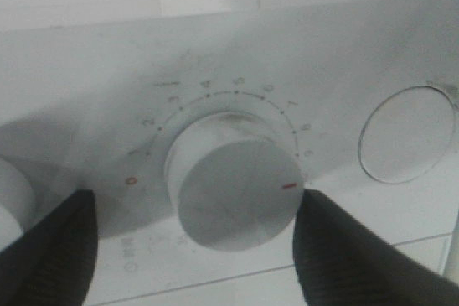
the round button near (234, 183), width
Approximately 0.033 meters
